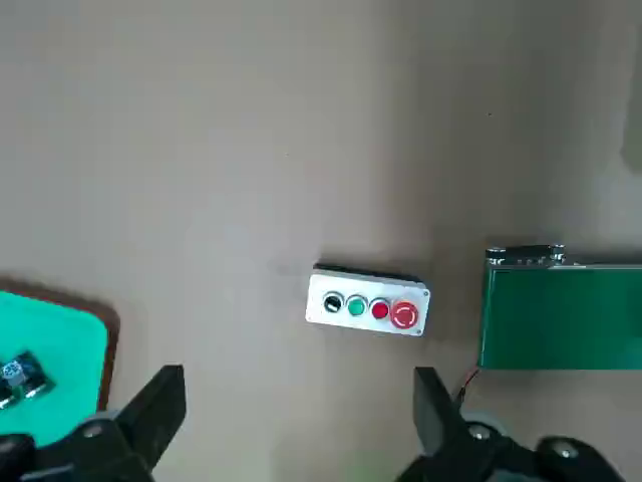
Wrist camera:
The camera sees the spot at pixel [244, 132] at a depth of 58 cm.
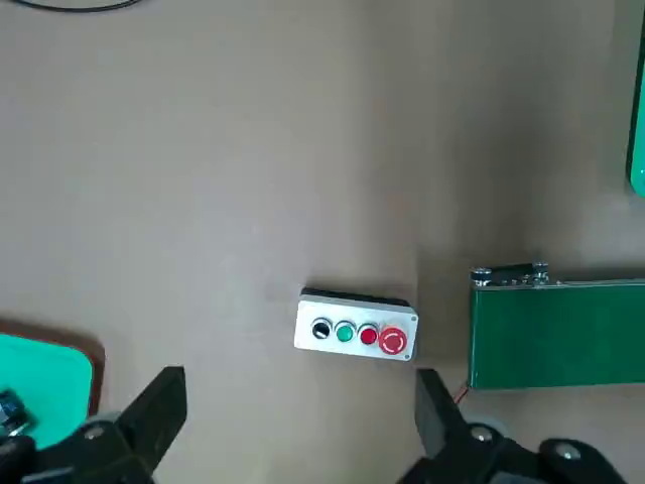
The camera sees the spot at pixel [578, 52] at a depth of 56 cm.
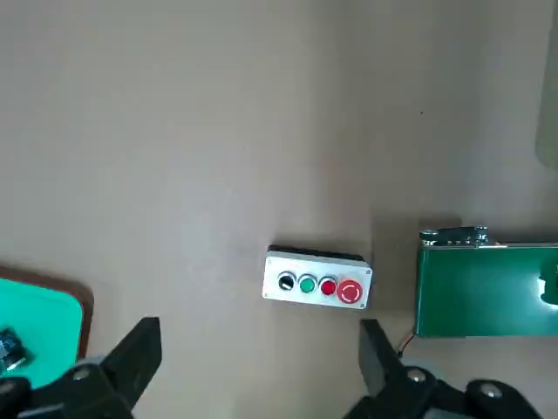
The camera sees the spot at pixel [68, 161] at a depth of 57 cm.
